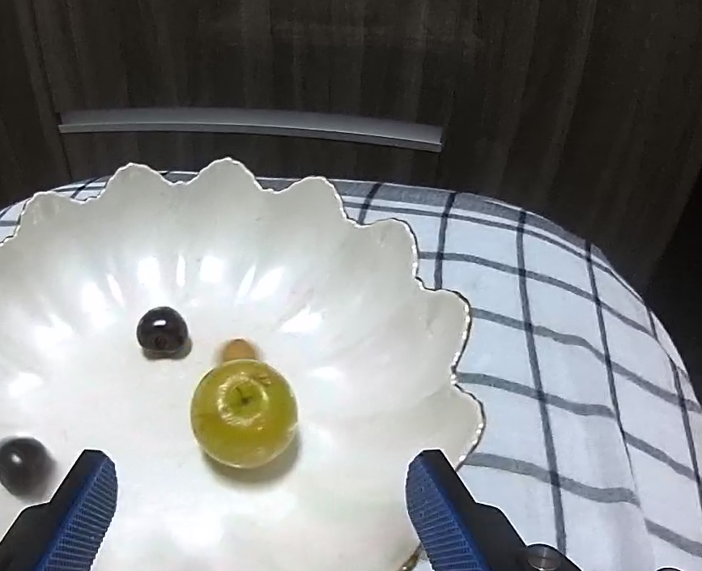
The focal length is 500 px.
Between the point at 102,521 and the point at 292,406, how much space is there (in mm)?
121

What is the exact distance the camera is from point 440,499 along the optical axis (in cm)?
9.7

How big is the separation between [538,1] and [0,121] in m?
0.844

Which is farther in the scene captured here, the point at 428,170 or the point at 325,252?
the point at 428,170

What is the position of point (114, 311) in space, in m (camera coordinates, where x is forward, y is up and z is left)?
(0.285, -0.015, 0.146)

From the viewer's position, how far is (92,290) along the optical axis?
284 millimetres

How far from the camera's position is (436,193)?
0.418 metres

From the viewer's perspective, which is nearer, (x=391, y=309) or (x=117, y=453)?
(x=117, y=453)

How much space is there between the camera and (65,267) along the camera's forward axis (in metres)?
0.275

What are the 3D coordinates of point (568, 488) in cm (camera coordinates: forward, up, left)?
(22.9, -10.2, -11.8)

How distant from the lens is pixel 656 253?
0.727 m

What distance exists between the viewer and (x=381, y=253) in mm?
277

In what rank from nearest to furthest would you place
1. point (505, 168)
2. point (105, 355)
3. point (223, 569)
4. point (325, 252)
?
point (223, 569)
point (105, 355)
point (325, 252)
point (505, 168)

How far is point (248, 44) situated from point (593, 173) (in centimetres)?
52.4

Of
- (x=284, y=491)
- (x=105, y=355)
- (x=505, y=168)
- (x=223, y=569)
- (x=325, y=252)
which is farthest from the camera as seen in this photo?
(x=505, y=168)

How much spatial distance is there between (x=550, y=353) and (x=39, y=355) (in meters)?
0.314

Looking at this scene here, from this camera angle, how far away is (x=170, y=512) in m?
0.199

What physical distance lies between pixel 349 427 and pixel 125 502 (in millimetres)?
116

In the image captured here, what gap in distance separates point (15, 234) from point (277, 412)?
7.81 inches

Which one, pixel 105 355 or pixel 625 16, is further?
pixel 625 16

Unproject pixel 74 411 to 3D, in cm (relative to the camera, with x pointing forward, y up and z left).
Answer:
(23.1, -6.7, 14.6)

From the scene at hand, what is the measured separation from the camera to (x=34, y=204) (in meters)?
0.261

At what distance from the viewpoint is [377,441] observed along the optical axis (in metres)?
0.227
